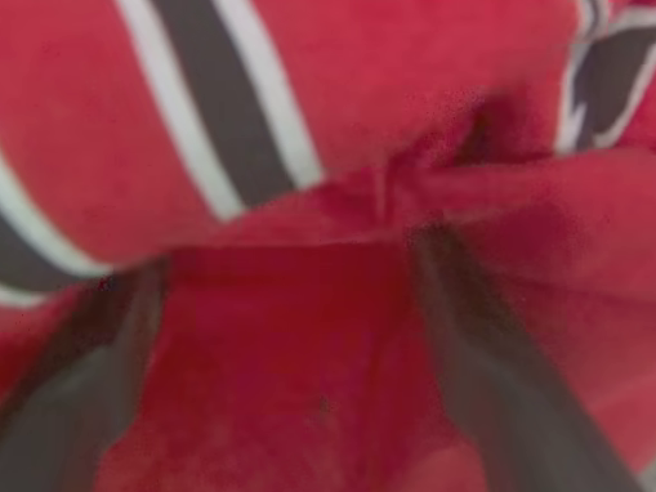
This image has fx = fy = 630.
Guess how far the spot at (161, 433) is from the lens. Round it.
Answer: 10 centimetres
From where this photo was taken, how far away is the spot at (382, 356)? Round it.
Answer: 10 centimetres
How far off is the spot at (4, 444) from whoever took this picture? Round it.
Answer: 7 centimetres
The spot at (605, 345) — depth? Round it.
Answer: 9 centimetres
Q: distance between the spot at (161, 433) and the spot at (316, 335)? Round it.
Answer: 3 centimetres
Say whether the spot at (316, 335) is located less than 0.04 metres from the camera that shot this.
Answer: No
